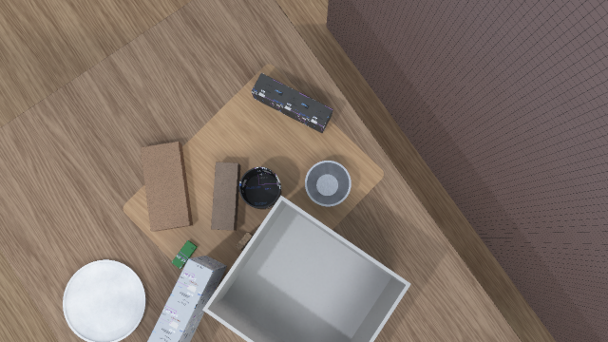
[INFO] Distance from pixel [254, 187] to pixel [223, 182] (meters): 0.072
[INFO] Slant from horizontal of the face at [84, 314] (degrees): 1
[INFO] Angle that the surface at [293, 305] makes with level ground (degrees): 0
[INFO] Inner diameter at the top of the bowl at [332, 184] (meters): 0.087
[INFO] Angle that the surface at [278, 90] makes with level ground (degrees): 0
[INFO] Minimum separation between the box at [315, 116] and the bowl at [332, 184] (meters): 0.064
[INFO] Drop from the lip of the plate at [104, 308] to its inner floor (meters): 0.011
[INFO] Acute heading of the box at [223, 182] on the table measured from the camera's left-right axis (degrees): 87
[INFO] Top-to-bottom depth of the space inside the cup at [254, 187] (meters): 0.080
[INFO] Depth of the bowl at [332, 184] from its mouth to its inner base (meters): 0.039
